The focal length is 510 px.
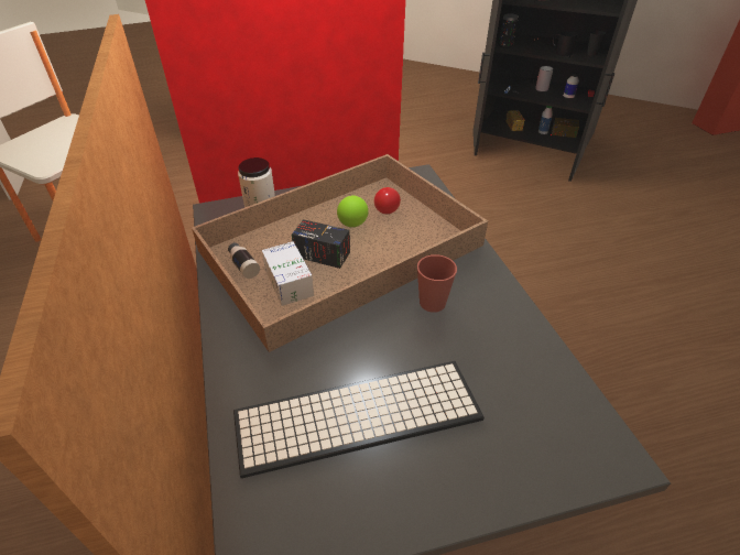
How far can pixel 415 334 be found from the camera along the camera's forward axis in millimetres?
1073

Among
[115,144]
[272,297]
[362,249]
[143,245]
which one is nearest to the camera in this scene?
[115,144]

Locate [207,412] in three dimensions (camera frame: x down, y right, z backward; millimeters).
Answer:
(252, -304, -926)

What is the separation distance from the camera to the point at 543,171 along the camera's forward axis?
2.696 meters

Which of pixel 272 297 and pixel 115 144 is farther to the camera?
pixel 272 297

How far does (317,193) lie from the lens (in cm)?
139.1

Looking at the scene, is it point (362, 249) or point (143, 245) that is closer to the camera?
point (143, 245)

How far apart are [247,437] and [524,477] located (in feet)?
1.539

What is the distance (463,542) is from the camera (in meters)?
0.775

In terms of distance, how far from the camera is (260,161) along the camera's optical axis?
1.347 meters

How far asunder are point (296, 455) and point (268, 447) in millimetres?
52

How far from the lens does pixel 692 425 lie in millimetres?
1618

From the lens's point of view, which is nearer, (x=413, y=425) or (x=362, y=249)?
(x=413, y=425)

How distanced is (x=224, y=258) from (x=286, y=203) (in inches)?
9.07

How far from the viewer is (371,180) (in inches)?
58.53

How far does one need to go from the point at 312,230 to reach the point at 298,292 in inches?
6.78

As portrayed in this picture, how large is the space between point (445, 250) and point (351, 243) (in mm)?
239

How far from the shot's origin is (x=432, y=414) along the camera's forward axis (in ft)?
3.005

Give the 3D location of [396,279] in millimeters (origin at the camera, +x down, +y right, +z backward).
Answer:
(4, 59, -1152)

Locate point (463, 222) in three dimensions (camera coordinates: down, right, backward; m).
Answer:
(-0.138, 0.233, -1.307)

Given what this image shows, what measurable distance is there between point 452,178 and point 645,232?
905mm

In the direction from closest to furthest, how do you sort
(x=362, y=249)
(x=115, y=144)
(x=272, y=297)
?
(x=115, y=144)
(x=272, y=297)
(x=362, y=249)

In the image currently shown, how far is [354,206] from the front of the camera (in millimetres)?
1281
